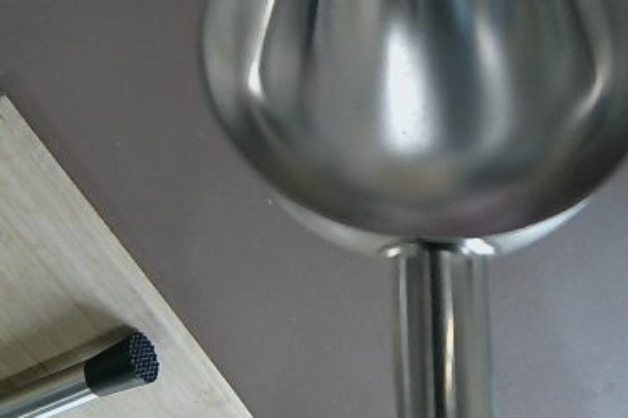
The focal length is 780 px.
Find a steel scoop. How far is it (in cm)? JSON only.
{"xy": [434, 42], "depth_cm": 11.3}
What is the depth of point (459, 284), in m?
0.11
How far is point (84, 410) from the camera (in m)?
0.51
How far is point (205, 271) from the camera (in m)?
0.48
